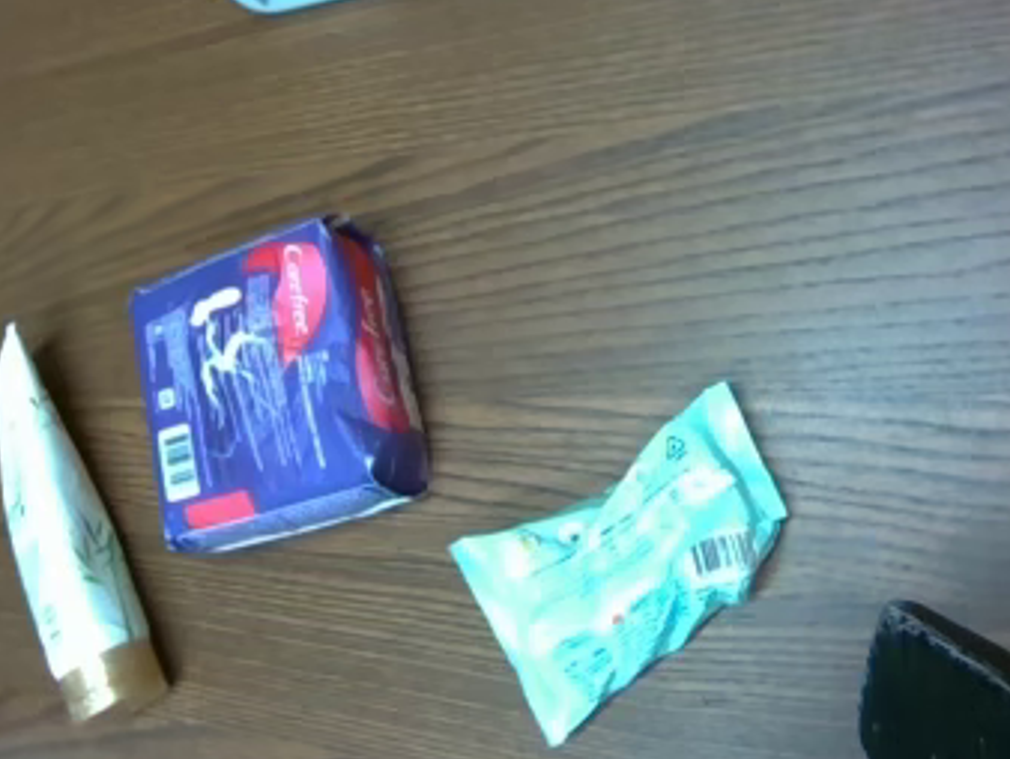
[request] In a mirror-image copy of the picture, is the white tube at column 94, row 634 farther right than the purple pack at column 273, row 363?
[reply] yes
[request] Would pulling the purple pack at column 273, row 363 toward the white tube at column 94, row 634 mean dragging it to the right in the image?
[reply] no
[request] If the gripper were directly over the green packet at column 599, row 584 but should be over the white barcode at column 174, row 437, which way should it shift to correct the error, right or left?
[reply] left
